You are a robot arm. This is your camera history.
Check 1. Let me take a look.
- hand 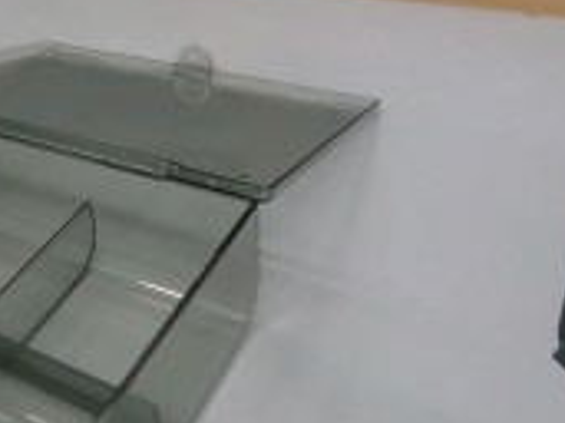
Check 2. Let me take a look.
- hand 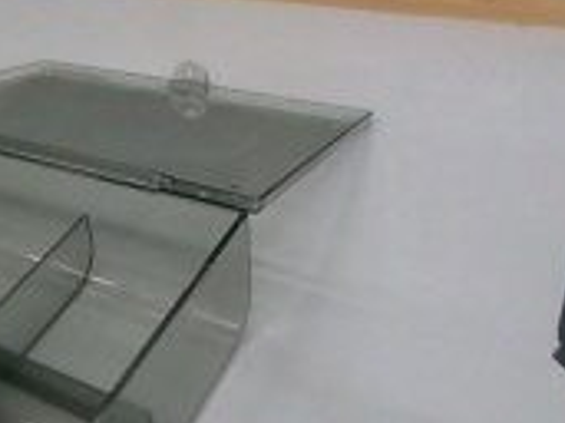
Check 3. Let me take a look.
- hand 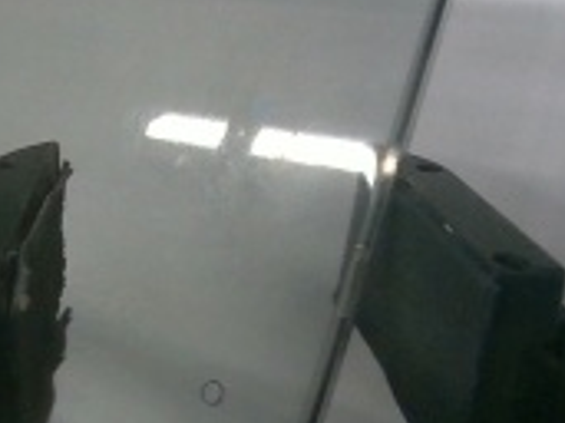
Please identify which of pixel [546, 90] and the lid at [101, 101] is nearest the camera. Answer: Pixel [546, 90]
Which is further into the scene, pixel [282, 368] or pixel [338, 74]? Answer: Pixel [338, 74]
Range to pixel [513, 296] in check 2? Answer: 9.6 in
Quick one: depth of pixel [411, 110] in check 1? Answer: 12.6 in
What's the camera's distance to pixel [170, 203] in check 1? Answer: 8.7 in
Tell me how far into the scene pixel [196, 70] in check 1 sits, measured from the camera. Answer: 13.7 in
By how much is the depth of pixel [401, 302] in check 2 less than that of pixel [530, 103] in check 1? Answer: 3.1 in
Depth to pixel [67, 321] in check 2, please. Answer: 9.2 in
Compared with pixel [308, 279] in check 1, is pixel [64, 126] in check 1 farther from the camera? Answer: Yes
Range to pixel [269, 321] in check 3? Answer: 4.8 in
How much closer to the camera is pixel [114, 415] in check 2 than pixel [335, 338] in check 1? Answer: 2.5 in
